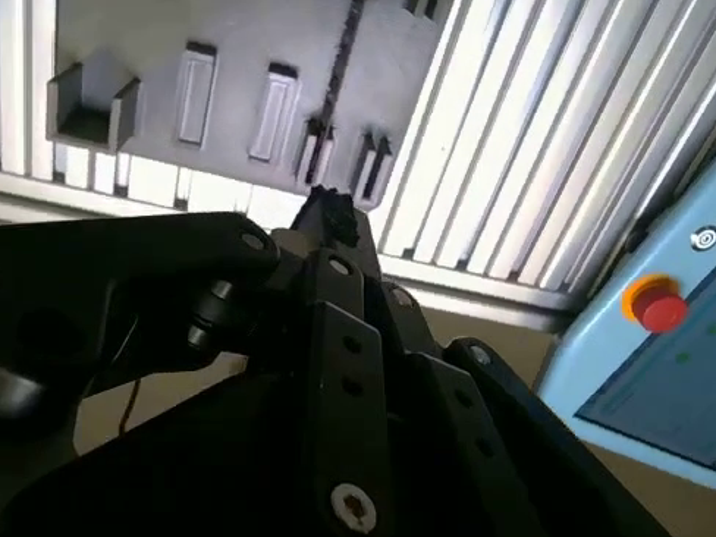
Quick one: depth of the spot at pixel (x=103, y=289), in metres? The spot at pixel (x=103, y=289) sits about 0.078 metres away.
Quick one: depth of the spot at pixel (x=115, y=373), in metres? The spot at pixel (x=115, y=373) sits about 0.091 metres away.
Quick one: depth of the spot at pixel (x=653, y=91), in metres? The spot at pixel (x=653, y=91) sits about 0.356 metres away.
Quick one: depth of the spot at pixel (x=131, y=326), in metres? The spot at pixel (x=131, y=326) sits about 0.091 metres away.
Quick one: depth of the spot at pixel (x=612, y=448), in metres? The spot at pixel (x=612, y=448) sits about 0.468 metres away.
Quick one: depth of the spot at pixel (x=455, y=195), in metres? The spot at pixel (x=455, y=195) sits about 0.386 metres away.
